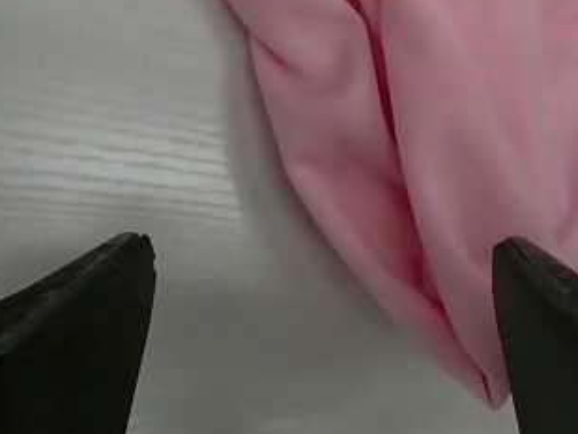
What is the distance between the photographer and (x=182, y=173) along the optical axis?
24.2cm

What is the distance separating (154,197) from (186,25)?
0.058 metres

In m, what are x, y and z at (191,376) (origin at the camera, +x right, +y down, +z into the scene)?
(-0.031, 0.052, 0.246)

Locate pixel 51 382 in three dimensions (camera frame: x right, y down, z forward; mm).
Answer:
(-33, 23, 106)

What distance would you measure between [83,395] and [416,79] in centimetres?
15.3

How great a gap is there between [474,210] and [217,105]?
93mm

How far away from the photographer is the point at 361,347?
11.30 inches

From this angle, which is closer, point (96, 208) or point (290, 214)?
point (96, 208)

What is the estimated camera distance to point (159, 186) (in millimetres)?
238

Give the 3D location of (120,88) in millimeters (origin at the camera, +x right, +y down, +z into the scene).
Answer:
(-52, -40, 230)

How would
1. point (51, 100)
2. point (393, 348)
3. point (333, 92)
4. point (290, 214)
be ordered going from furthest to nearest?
point (393, 348) > point (290, 214) > point (333, 92) > point (51, 100)

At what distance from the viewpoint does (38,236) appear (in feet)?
0.714

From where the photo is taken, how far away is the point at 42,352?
4.05 inches

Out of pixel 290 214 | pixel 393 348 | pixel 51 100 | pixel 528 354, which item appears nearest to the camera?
pixel 528 354

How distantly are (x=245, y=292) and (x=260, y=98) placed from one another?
6.8 centimetres

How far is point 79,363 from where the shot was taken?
11.6cm

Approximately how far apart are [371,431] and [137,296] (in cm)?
17.3

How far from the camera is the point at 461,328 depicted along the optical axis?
0.230m

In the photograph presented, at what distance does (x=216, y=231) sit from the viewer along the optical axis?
0.821 feet

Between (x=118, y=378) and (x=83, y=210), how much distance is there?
0.101 metres

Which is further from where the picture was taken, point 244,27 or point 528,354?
point 244,27

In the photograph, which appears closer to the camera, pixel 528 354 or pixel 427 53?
pixel 528 354

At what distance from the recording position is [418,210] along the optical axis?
233mm
